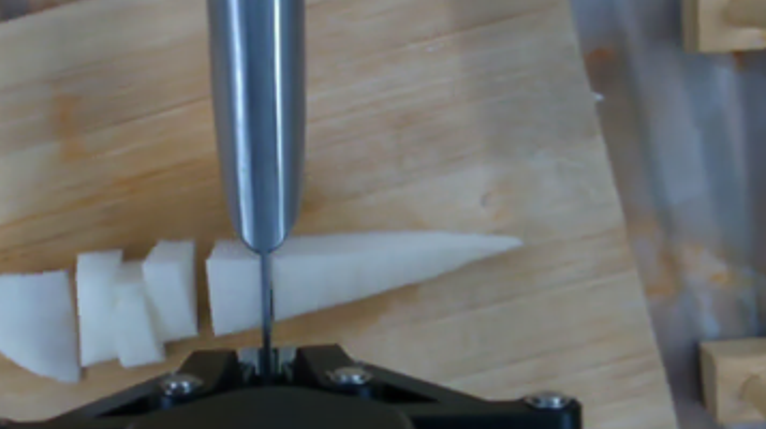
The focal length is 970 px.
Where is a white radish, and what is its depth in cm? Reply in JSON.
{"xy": [20, 307], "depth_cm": 29.3}
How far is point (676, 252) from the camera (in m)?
0.308
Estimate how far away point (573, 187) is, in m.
0.289
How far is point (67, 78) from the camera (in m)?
0.293
